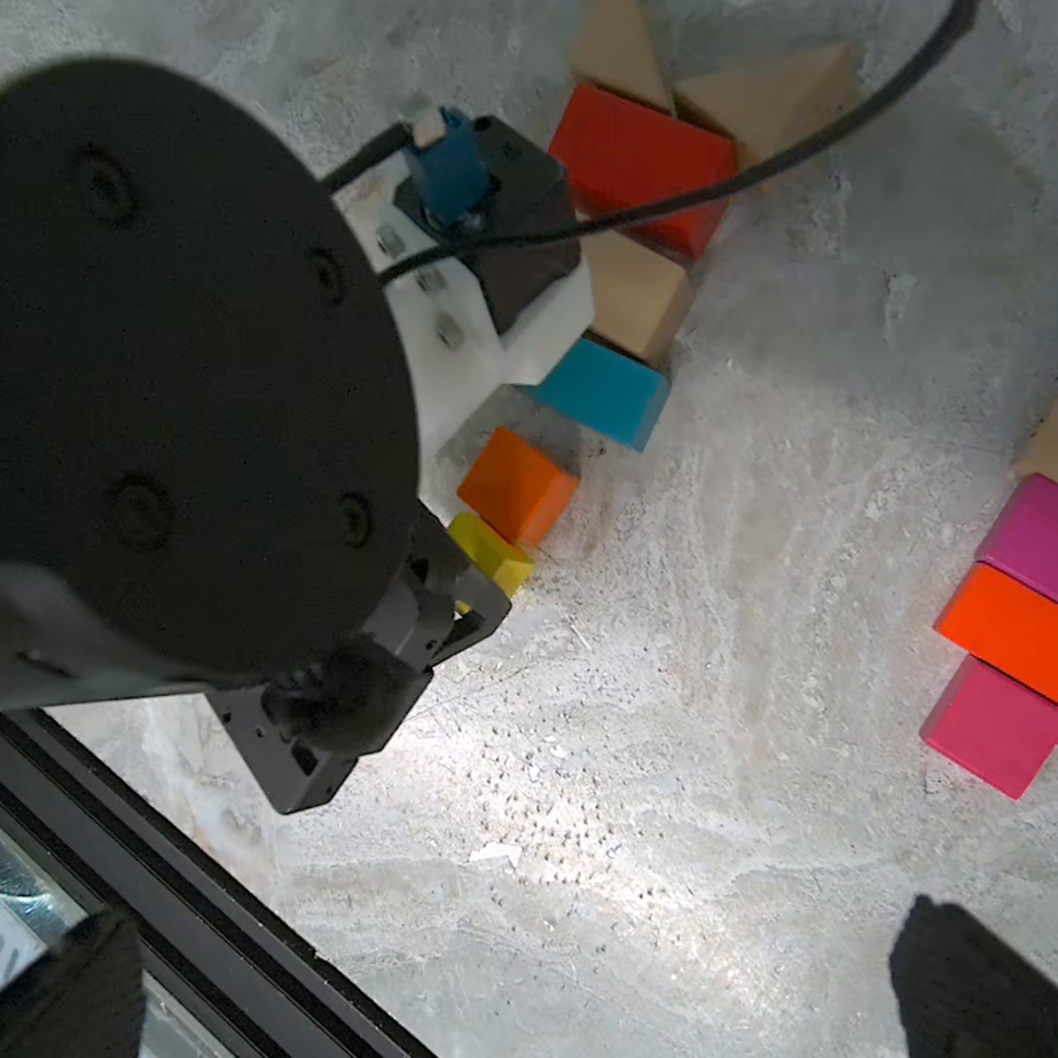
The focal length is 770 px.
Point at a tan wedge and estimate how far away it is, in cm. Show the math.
Location: (618, 39)
Endpoints: (569, 59), (650, 32)
Size in pixels = sqrt((650 - 569)^2 + (59 - 32)^2) = 85 px
Actual size ≈ 2.9 cm
Distance = focal length * actual size / size in pixels = 770 * 2.9 / 85 = 26.3 cm
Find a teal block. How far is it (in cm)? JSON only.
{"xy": [602, 388], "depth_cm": 27.4}
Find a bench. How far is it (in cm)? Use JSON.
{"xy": [755, 843], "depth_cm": 27.4}
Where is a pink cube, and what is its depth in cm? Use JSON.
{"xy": [994, 721], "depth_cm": 24.2}
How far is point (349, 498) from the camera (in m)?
0.11
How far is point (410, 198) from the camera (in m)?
0.19
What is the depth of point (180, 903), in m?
0.35
